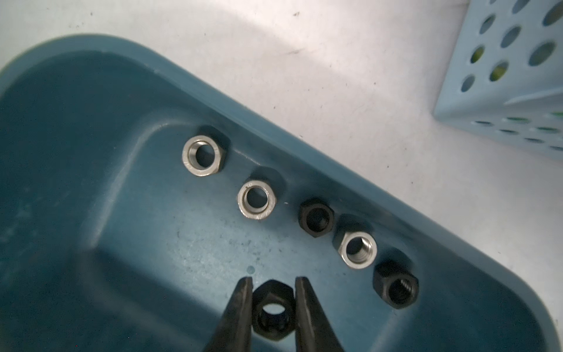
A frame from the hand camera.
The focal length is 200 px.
1. From where this photo was taken, how far away is pixel 373,91? (in m) Round it.
~0.13 meters.
2. From where this photo was taken, how far away is pixel 500,211? (in m) Round it.
~0.14 meters.
3. From where this photo was taken, how far away is pixel 461,15? (in m) Round it.
~0.13 meters.
